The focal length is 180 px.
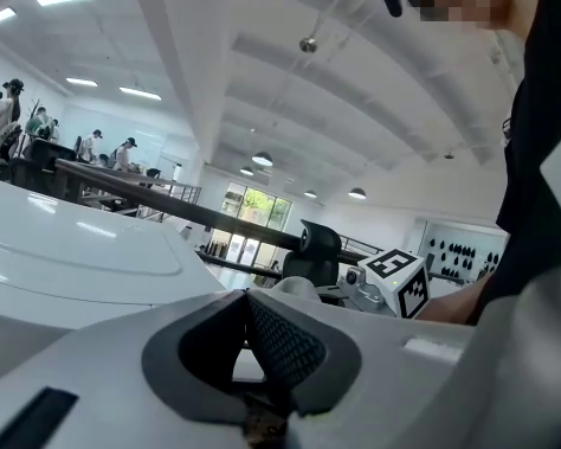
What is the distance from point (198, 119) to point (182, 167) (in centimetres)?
223.9

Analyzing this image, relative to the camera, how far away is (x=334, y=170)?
20.037 ft

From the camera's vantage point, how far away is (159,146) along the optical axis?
3971mm

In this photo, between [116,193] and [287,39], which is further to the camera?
[287,39]

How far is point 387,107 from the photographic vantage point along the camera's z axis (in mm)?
3049

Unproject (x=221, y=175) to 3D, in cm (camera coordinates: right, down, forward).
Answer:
(-190.1, -158.0, 546.9)

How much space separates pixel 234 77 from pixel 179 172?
2.980 m

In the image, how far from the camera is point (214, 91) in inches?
106.29

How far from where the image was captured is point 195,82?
1.694 metres

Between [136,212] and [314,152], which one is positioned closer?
[136,212]

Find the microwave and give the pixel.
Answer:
[12,250]

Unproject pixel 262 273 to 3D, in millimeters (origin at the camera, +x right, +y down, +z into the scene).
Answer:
(-98, 273, 998)

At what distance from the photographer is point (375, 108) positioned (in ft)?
10.514

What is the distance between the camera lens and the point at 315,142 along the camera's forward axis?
4.907 m

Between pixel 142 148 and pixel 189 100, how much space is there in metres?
3.334

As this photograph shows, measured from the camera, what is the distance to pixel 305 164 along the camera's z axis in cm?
602.2

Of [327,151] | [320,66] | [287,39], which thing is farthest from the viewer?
[327,151]

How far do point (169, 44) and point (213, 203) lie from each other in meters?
4.857
